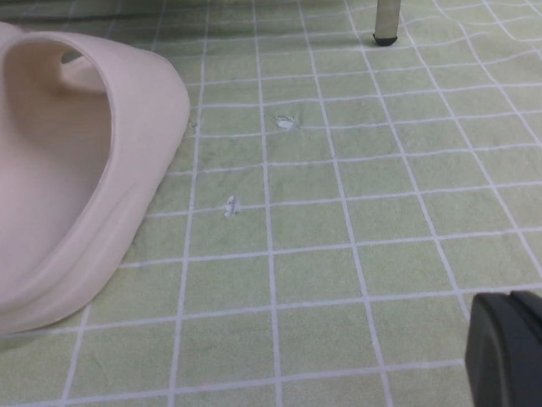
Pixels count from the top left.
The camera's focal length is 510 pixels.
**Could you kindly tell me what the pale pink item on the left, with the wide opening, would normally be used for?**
Most likely wearing on a foot.

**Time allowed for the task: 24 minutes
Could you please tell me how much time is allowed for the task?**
The time allowed for the task is 24 minutes.

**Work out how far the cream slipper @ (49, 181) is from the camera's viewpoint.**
about 33.0 cm

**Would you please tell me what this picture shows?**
A pale pink, shoe-like object with a wide opening rests on a green surface marked with white grid lines, with part of a dark object at the lower right.

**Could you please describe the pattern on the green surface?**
It has a grid of pale white lines forming squares.

